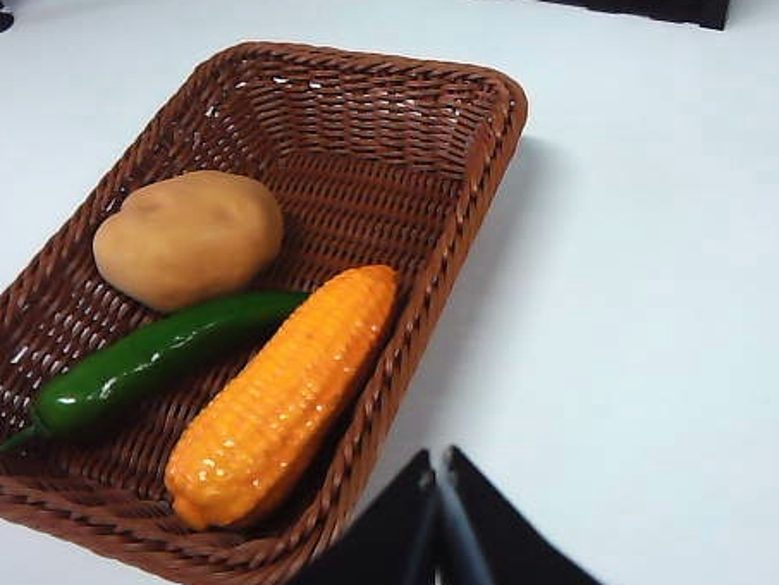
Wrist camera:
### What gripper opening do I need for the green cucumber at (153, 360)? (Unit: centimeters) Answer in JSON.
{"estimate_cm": 2.7}

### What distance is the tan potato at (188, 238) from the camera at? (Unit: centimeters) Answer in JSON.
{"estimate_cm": 35.8}

